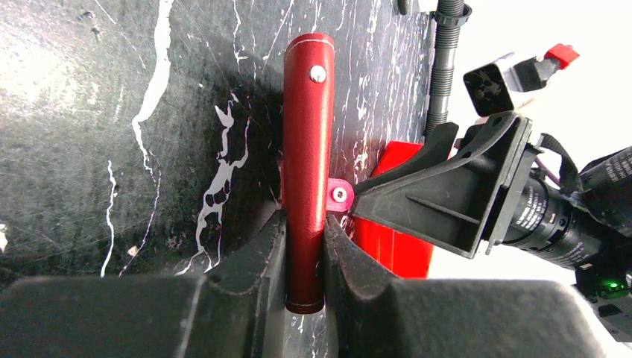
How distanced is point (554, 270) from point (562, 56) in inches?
25.16

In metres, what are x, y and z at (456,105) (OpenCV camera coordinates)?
(0.355, -0.186, 0.778)

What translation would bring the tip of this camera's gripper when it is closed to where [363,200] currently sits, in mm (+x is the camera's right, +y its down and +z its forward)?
(36, -6, 56)

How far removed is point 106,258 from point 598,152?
0.882m

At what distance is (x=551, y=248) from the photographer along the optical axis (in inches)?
9.49

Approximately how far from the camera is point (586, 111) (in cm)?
67.6

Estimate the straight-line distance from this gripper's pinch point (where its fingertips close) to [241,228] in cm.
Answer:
3.6

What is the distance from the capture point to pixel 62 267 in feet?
0.294

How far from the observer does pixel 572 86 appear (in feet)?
2.254

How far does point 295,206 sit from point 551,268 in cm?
80.3

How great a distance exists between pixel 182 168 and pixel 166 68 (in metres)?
0.036

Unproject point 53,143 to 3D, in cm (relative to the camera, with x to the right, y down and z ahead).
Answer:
(-6.7, -1.0, 8.3)

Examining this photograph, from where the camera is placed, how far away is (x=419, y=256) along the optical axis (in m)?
0.368

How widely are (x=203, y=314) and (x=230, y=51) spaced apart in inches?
4.88

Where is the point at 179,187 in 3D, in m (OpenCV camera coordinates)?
(-0.050, 0.002, 0.123)

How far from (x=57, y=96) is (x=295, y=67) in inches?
2.92

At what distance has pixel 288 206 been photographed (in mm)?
126

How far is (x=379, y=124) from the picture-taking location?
1.235ft

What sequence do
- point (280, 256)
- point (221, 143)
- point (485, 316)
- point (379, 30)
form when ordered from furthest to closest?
point (379, 30) > point (221, 143) > point (280, 256) > point (485, 316)

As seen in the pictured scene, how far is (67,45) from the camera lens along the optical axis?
8.2 cm

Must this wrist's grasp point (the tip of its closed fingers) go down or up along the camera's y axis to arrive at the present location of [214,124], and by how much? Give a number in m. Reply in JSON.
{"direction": "up", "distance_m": 0.042}

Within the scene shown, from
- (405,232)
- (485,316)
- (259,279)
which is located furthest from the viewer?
(405,232)

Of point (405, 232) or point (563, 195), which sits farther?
point (563, 195)

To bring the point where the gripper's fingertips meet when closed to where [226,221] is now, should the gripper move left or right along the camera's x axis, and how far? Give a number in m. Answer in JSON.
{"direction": "left", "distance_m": 0.037}

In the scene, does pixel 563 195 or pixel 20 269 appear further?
pixel 563 195

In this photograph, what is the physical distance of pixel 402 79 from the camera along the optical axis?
451mm

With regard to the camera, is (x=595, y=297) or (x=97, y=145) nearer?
(x=97, y=145)
